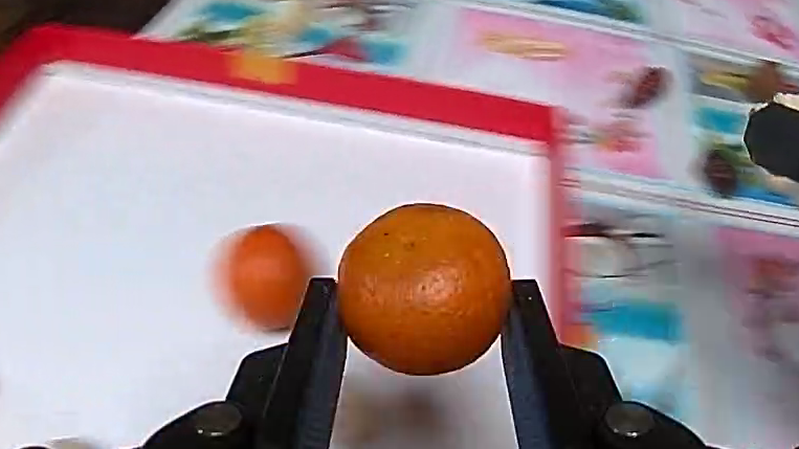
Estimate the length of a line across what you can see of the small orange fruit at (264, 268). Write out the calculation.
Real size ≈ 3.0 cm
Endpoints: (248, 319), (279, 226)
Size in pixels = √((279 - 248)² + (319 - 226)²) = 98 px
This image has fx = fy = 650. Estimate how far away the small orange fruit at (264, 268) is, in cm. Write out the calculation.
Distance = focal length × real size / size in pixels = 650 × 3.0 / 98 = 19.9 cm
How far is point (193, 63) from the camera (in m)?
0.284
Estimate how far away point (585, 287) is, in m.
0.246
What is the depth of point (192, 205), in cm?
24.2
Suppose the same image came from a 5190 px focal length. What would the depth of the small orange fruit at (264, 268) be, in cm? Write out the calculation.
Distance = focal length × real size / size in pixels = 5190 × 3.0 / 98 = 158.9 cm
